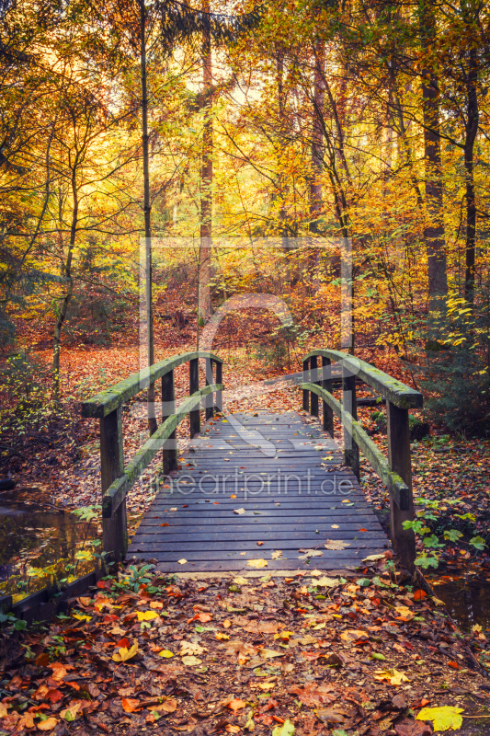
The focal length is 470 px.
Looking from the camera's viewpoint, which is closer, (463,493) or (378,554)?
(378,554)

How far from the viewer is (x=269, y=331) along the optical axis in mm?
17484

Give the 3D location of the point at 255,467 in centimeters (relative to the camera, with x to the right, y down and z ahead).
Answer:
(12, 116, 546)

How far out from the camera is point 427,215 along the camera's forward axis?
9102 mm

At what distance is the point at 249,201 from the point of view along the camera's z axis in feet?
51.4

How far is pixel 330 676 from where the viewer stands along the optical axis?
216 cm

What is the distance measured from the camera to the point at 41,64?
28.9ft

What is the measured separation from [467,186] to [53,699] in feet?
29.8

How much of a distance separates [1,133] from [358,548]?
919 cm

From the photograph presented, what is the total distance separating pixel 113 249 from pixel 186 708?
45.2 ft

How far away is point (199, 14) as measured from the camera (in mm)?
8500

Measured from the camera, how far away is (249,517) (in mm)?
4109

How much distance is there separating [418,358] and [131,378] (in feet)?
29.1

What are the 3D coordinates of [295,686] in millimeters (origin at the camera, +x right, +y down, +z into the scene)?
(225, 1419, 2098)

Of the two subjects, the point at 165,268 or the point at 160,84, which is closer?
the point at 160,84

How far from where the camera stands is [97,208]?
1308 centimetres

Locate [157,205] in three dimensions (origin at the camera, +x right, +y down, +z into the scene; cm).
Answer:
(-424, -787, 2284)

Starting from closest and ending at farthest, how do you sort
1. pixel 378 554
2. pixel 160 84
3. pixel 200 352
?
pixel 378 554 < pixel 200 352 < pixel 160 84

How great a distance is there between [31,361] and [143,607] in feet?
31.8

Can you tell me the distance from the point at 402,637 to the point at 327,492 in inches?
85.6

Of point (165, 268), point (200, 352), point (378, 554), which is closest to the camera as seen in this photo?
point (378, 554)

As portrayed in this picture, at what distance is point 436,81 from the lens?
29.2 feet

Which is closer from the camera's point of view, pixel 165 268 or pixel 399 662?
pixel 399 662
